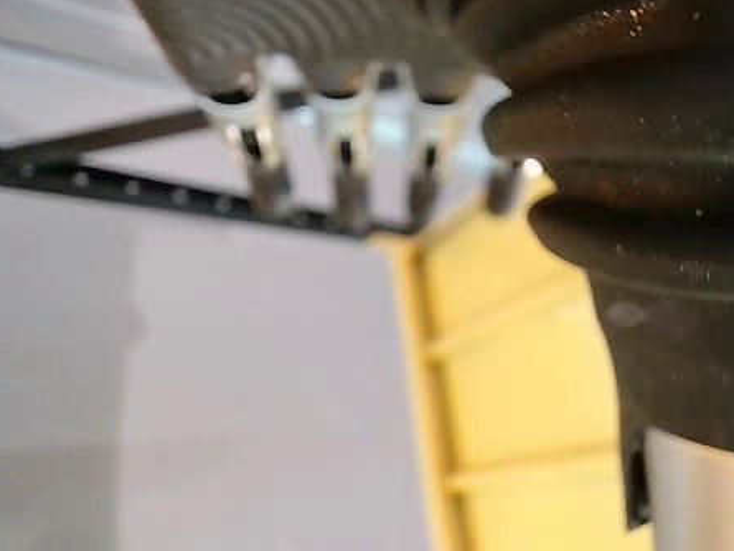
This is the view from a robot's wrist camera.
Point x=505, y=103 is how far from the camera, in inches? approximately 2.7in
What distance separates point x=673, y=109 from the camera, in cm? approximately 5.7cm
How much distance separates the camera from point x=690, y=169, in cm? approximately 6.2cm
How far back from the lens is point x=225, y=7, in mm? approximately 71mm
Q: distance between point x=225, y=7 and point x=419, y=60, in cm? approximately 3.0cm
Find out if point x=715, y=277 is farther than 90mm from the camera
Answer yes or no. no
